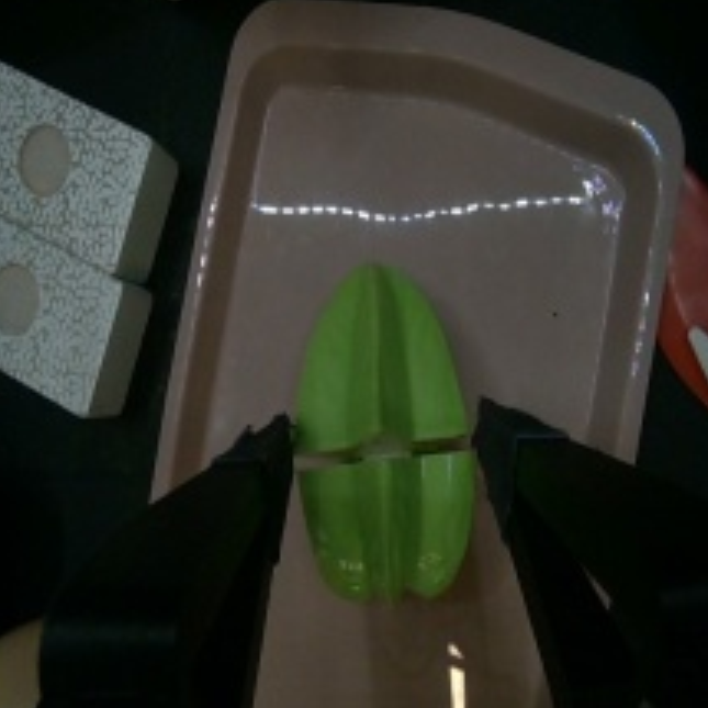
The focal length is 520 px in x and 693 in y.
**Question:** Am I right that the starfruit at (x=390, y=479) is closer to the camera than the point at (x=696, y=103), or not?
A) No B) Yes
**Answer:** B

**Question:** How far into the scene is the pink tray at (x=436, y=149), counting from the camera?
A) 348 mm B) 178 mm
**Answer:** B

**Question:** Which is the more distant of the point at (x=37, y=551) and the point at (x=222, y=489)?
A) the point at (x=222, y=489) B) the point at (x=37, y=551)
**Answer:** B

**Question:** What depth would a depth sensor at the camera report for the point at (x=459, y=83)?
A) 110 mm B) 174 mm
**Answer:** B

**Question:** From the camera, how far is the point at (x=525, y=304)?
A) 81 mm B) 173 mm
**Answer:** B

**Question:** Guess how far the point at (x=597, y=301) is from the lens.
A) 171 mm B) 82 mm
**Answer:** A

